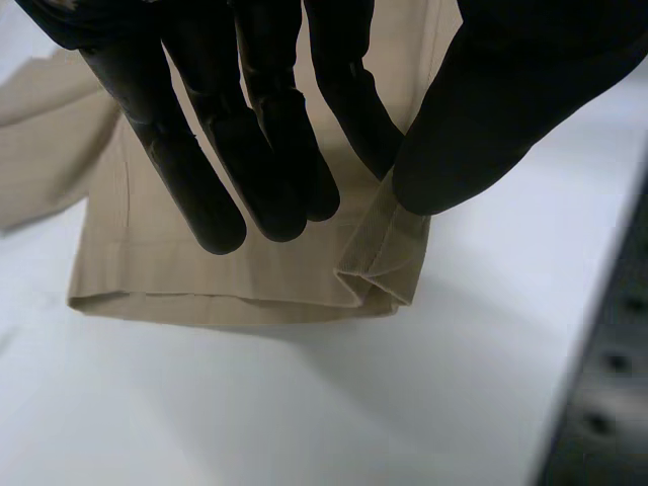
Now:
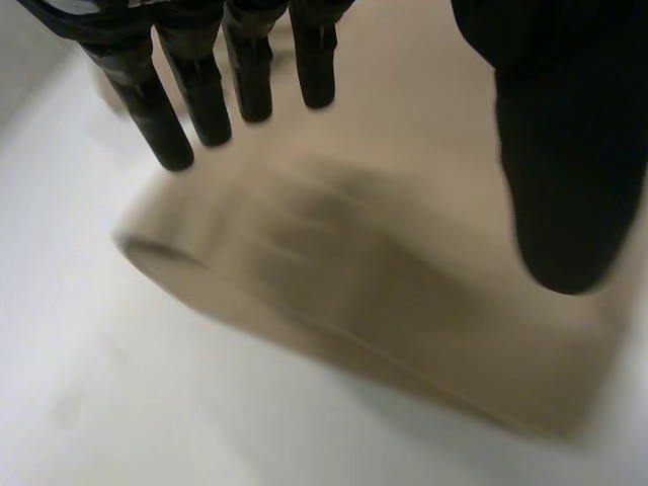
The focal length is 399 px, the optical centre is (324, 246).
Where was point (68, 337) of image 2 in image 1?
[11, 292]
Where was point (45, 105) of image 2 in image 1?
out of view
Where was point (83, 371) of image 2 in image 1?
[29, 316]
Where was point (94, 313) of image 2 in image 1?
[35, 269]
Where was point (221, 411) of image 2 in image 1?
[152, 325]
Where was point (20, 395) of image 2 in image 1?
out of view
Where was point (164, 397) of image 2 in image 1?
[105, 323]
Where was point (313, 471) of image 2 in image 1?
[224, 352]
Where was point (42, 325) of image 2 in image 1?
out of view
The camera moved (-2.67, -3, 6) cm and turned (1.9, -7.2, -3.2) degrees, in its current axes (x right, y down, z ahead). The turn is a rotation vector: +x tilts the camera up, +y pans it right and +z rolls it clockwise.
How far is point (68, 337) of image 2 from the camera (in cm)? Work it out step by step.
Match in image 1: (11, 292)
Lens distortion: small
Without the rotation = (11, 292) rotated by (-1.9, 7.2, 3.2) degrees = (82, 286)
Disparity in y = 286 - 337 = -51 px
Pixels from centre = 286 - 246 = 40 px
Depth = (focal length * move down - pixels from centre * move ahead) / disparity = (399 * (-3) - 40 * 6) / (-51) = (-1197 - 240) / (-51) = -1437 / (-51) = 28.2 cm
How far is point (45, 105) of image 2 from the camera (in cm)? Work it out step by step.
Match in image 1: out of view, so can't triangulate
Estimated depth ≈ 58.1 cm
